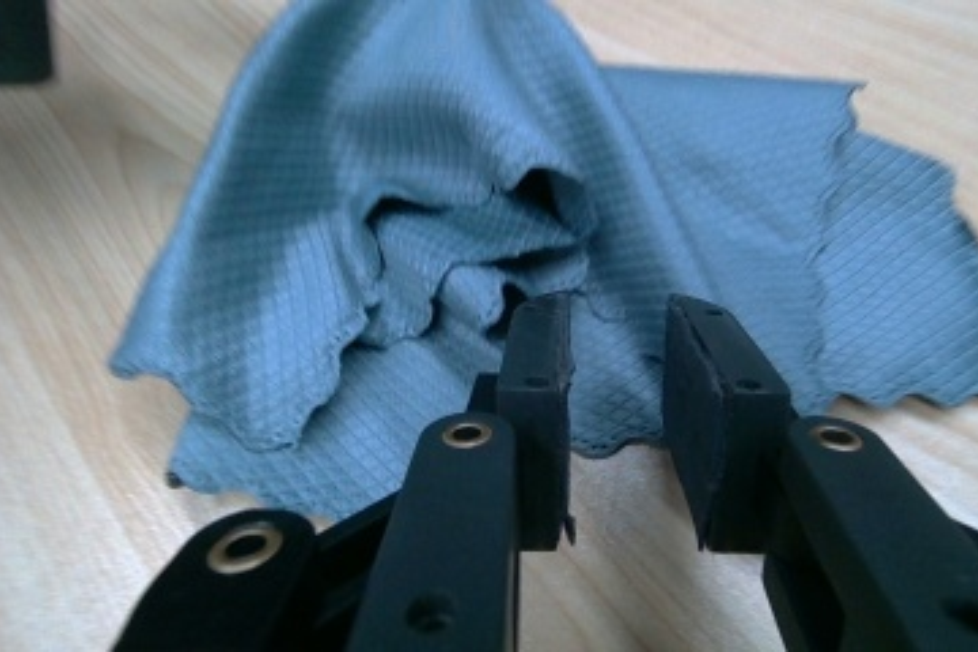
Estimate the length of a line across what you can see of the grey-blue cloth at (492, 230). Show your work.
Actual span ≈ 16.7 cm
Endpoints: (144, 286), (933, 161)
Span in the image = √((933 - 144)² + (286 - 161)²) = 799 px
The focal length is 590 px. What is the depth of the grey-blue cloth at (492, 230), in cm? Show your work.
Distance = focal length · actual span / span in the image = 590 · 16.7 / 799 = 12.3 cm
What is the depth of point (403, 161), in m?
0.13
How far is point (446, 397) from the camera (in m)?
0.10
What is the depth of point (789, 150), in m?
0.14
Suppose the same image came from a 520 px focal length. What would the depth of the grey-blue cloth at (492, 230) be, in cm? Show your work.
Distance = focal length · actual span / span in the image = 520 · 16.7 / 799 = 10.9 cm
